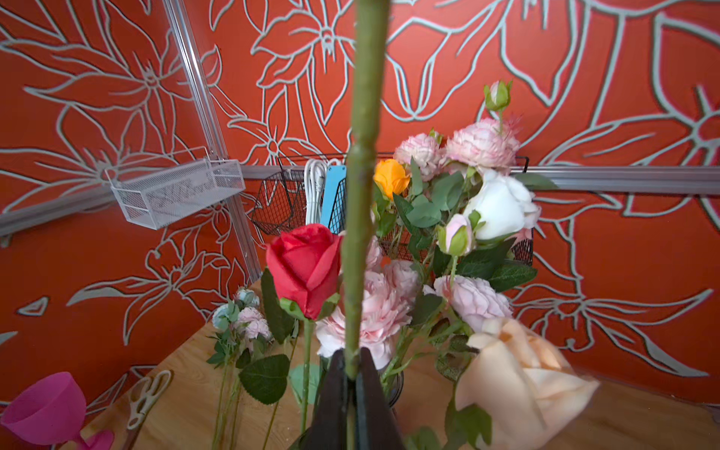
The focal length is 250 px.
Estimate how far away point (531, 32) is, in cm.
37.3
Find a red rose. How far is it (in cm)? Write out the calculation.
Pixel: (303, 252)
Endpoints: (273, 240), (336, 287)
Size in pixels = sqrt((336 - 273)**2 + (287 - 240)**2) = 79 px
Physical size ~ 4.7 cm
Depth = focal length * physical size / size in pixels = 250 * 4.7 / 79 = 14.9 cm
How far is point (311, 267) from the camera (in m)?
0.148
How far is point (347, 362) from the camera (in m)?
0.080
